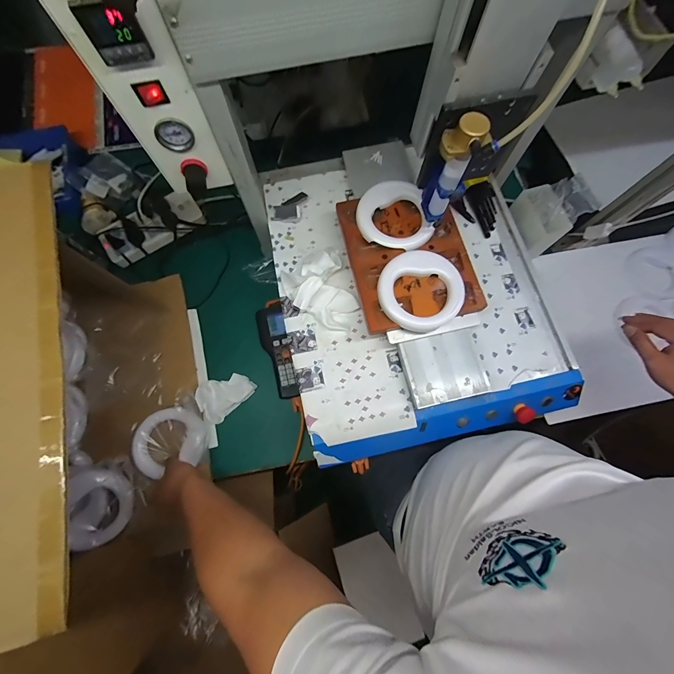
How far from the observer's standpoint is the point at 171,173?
0.453 m

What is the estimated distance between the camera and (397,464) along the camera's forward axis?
0.605 metres

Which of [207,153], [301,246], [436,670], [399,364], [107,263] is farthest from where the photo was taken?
[107,263]

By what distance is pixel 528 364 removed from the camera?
52.6 cm

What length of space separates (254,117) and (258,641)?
0.992 m

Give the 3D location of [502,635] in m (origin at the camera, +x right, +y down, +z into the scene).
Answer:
(0.092, 0.165, 0.173)

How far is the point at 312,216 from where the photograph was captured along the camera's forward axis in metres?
0.608

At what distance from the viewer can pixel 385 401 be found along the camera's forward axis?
511mm

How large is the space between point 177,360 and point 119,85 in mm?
487

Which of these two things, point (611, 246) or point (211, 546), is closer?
point (211, 546)

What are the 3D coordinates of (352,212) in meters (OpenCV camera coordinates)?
(0.028, -0.220, 0.551)

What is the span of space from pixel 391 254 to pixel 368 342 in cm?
15.0

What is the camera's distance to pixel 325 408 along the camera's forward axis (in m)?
0.508

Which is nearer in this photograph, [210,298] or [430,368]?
[430,368]

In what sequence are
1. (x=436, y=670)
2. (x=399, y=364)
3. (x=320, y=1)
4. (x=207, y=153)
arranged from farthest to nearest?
(x=399, y=364) → (x=207, y=153) → (x=320, y=1) → (x=436, y=670)

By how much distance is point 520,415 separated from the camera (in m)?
0.517

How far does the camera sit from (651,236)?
0.766 m

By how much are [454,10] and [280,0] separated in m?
0.168

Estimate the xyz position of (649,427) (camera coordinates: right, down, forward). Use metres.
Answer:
(0.719, 0.209, 0.720)

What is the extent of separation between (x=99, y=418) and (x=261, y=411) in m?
0.317

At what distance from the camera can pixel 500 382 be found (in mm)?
520

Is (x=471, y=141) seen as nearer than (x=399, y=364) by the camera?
Yes

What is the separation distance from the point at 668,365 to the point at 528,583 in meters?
0.464
